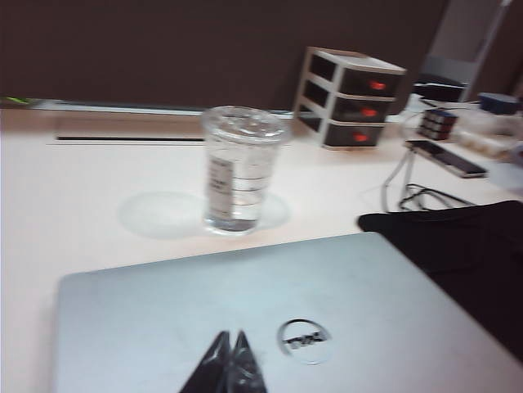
### Is the cup within 42 cm of the gripper's fingertips, taking the shortest straight path?
yes

### Along the image's horizontal axis, which side of the laptop do the jaws fall on?
right

### In the image, should the laptop move up or down to reach the cup?
up

